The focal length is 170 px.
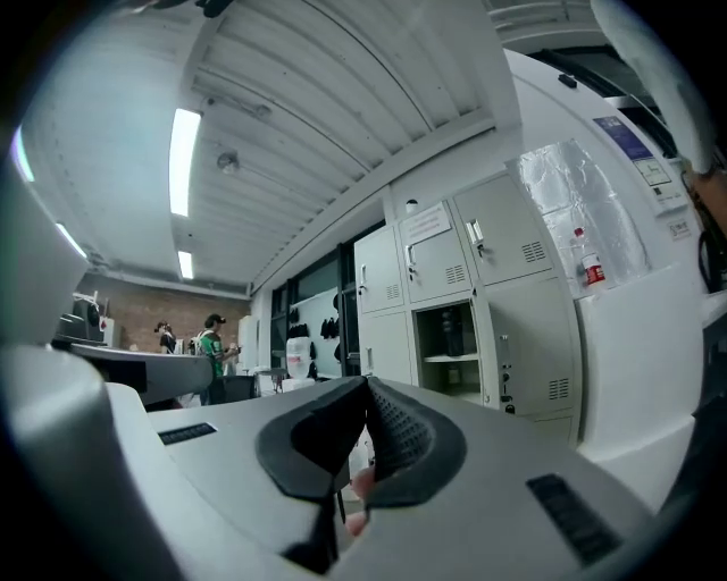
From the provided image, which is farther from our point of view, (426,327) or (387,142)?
(387,142)

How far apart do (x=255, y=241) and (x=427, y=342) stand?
10.442 feet

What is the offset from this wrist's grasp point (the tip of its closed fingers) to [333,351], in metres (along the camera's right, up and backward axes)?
(-0.462, -0.808, -2.251)

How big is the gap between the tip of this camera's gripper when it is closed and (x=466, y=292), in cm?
63.7

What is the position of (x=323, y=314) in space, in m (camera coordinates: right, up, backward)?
(-0.683, -0.378, -2.664)

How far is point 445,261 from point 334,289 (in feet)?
6.633

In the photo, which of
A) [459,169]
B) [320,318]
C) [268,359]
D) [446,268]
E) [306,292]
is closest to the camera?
[446,268]

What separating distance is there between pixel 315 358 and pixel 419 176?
285.9 cm

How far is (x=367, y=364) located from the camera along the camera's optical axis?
34.30 inches

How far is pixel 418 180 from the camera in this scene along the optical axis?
140.3 cm

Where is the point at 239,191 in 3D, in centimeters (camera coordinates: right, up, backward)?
(-156.9, 123.6, -166.1)

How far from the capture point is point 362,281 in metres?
0.994

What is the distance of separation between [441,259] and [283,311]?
12.428 feet

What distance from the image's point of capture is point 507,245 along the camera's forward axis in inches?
20.48

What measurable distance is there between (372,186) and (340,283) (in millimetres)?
1269

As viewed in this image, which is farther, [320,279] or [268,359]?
[268,359]

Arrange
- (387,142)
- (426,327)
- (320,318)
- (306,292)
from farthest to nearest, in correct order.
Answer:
(306,292) → (320,318) → (387,142) → (426,327)

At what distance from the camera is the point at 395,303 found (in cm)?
81.9

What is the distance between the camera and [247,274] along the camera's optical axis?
12.736 feet

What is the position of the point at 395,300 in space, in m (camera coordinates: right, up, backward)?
(0.143, -0.044, -0.822)

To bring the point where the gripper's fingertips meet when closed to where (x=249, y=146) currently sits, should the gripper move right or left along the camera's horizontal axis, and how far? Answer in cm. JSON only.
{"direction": "left", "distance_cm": 113.1}

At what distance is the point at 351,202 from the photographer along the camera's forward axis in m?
1.889

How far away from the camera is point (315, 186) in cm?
183.3

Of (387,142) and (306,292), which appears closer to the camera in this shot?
(387,142)

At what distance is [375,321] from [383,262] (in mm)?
318

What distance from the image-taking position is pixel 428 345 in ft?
2.536

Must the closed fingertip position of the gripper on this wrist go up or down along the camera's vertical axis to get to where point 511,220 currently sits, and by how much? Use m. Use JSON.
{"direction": "up", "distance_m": 0.322}
